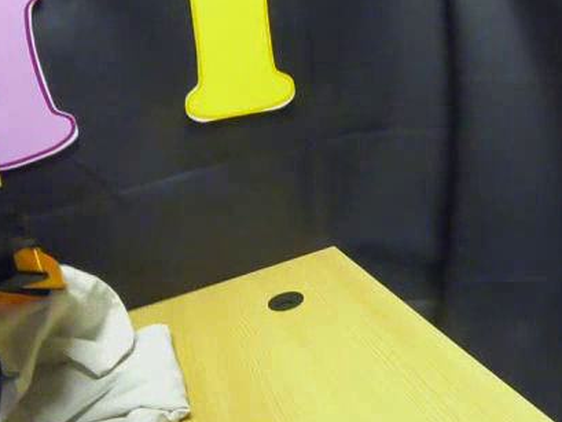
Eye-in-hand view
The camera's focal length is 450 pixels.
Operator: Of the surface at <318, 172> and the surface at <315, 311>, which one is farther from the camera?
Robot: The surface at <318, 172>
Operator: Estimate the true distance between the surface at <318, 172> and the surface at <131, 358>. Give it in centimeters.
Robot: 43.4 cm
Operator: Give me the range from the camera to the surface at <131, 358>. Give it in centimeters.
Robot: 52.2 cm
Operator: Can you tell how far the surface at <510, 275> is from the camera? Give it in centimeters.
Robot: 68.2 cm
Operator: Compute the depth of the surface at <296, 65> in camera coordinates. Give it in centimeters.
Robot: 64.6 cm
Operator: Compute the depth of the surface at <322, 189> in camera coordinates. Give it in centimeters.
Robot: 73.3 cm
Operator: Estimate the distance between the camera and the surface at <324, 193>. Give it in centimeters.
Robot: 73.9 cm
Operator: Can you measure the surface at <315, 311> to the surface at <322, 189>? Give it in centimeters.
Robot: 24.5 cm
